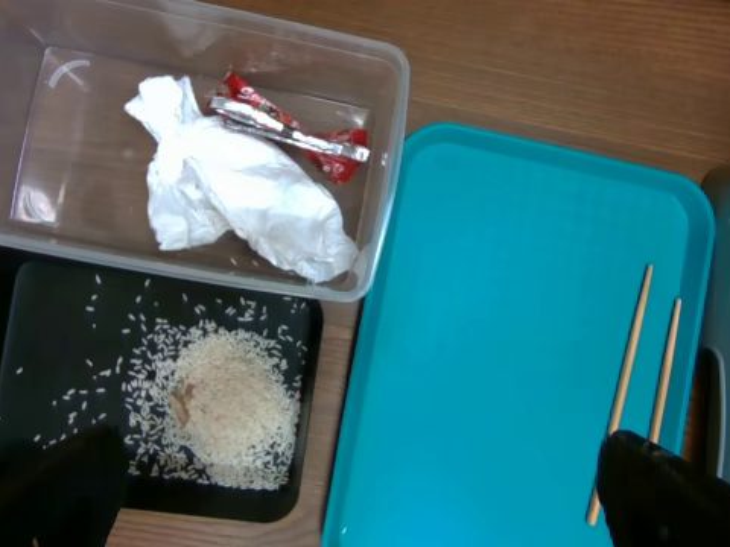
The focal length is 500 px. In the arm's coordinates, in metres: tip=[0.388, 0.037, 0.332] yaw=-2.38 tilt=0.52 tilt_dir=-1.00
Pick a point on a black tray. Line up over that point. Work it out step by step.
Black tray: at (31, 333)
Spot straight below the gripper: (323, 335)
Offset right in the image ~ -0.243 m
Offset up in the image ~ 0.001 m
Image right, in the arm's axes = (cos(yaw), sin(yaw)) = (cos(-2.38), sin(-2.38)) = (-0.724, -0.690)
Image up, in the arm's axes = (-sin(yaw), cos(yaw)) = (0.690, -0.724)
Move = offset right * image right + offset up * image up = -0.243 * (-0.724, -0.690) + 0.001 * (0.690, -0.724) = (0.177, 0.167) m
Target = tip + move = (0.388, 0.037) + (0.177, 0.167) = (0.565, 0.204) m
Length of the move = sqrt(0.177**2 + 0.167**2) = 0.243 m
Lined up to begin with (within 0.02 m)? 0.243 >= 0.02, so no
